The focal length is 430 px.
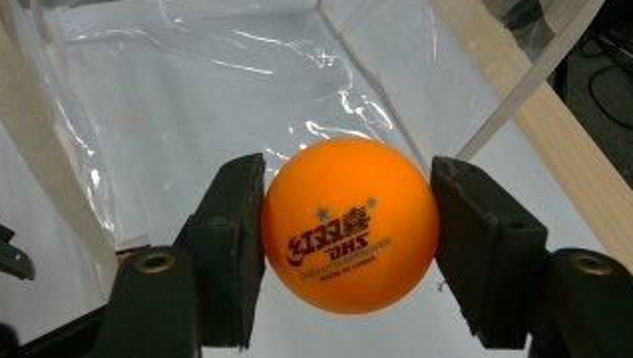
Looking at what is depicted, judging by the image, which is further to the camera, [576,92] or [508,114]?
[576,92]

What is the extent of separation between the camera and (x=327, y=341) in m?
0.27

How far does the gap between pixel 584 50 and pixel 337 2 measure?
59.13 inches

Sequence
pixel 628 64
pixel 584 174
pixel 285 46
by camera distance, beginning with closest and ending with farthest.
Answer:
pixel 285 46
pixel 584 174
pixel 628 64

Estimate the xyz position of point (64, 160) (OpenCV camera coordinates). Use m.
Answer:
(-0.078, -0.006, 0.132)

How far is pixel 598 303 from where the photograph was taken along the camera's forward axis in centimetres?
5.9

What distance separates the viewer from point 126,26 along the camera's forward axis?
341 mm

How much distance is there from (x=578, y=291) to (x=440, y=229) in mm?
30

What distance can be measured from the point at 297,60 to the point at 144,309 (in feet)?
1.09

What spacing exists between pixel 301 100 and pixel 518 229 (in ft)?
0.97

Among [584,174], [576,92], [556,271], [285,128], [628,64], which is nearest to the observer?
[556,271]

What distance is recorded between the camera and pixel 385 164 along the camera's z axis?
0.08 meters

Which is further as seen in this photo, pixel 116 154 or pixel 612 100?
pixel 612 100

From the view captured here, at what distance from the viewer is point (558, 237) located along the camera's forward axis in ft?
1.13

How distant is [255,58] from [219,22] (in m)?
0.05

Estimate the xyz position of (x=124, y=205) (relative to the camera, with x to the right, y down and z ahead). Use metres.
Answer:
(-0.125, 0.017, 0.280)

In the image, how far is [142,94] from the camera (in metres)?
0.32

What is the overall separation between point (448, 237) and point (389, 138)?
0.899ft

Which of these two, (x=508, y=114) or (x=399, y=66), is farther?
(x=399, y=66)

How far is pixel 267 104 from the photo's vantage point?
341 mm

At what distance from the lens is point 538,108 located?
1.439 ft

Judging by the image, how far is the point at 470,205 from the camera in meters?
0.08

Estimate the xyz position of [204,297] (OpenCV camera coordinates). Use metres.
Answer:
(-0.019, 0.020, 0.072)
